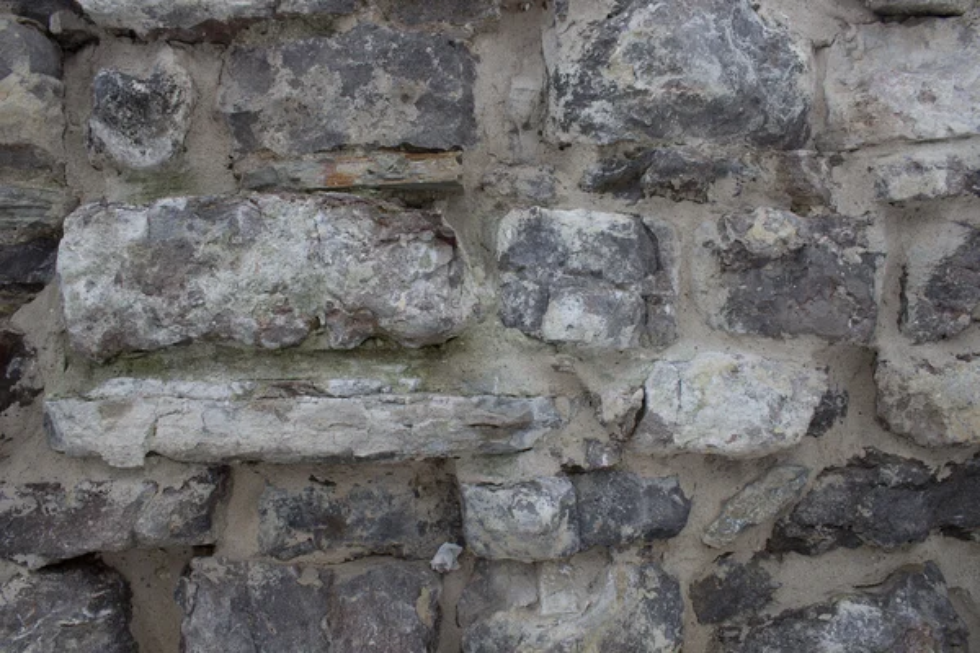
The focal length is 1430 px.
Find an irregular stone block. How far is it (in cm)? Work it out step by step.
Pixel: (286, 423)
Opposite edges: (46, 418), (556, 423)
Size in pixels = √((556 − 46)² + (423 − 418)²) = 510 px
Physical size ≈ 49.2 cm
Depth = focal length × physical size ÷ size in pixels = 1430 × 49.2 ÷ 510 = 138.0 cm
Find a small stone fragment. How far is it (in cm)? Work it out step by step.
Pixel: (757, 503)
Opposite edges: (704, 542), (807, 469)
Size in pixels = √((807 − 704)² + (542 − 469)²) = 126 px
Physical size ≈ 12.8 cm
Depth = focal length × physical size ÷ size in pixels = 1430 × 12.8 ÷ 126 = 145.3 cm
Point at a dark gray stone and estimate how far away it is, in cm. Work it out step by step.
Pixel: (350, 93)
Opposite edges: (222, 97), (471, 87)
Size in pixels = √((471 − 222)² + (97 − 87)²) = 249 px
Physical size ≈ 24.8 cm
Depth = focal length × physical size ÷ size in pixels = 1430 × 24.8 ÷ 249 = 142.4 cm
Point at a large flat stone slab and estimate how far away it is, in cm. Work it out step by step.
Pixel: (257, 273)
Opposite edges: (57, 273), (463, 273)
Size in pixels = 463 − 57 = 406 px
Physical size ≈ 39.1 cm
Depth = focal length × physical size ÷ size in pixels = 1430 × 39.1 ÷ 406 = 137.7 cm
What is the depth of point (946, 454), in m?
1.465
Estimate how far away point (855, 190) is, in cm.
144.5
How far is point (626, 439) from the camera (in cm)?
141.2
